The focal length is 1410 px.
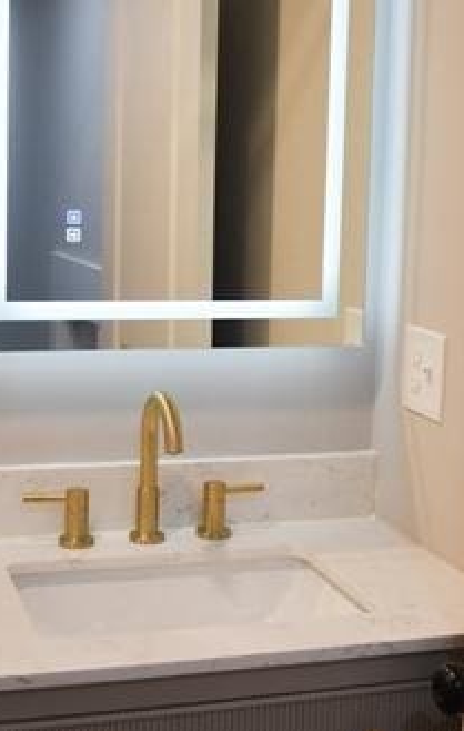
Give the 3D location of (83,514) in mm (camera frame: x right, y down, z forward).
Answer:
(-216, 217, 2083)

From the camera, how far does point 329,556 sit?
208 cm

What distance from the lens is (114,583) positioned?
205 cm

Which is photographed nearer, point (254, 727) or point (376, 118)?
point (254, 727)

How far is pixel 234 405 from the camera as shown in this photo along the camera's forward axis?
222 cm

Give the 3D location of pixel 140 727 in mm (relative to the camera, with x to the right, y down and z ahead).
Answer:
(-107, 428, 1689)

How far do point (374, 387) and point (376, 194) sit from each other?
0.31m

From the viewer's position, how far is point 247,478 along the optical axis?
2.22 metres

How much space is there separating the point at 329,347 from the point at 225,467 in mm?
250

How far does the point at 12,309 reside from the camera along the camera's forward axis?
2045mm

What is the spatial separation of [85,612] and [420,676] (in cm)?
51

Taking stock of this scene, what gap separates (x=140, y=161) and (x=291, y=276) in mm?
294

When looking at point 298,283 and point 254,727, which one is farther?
point 298,283

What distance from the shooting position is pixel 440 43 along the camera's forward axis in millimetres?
2015

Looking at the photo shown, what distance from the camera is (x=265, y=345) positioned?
2.20 meters

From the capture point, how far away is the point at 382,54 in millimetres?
2171

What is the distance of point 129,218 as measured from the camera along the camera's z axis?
6.84 feet

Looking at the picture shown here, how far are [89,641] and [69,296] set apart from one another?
0.56 meters

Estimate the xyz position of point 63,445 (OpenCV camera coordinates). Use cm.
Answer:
(-25, 12, 215)

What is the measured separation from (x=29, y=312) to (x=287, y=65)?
21.1 inches

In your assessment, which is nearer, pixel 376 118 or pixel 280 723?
pixel 280 723
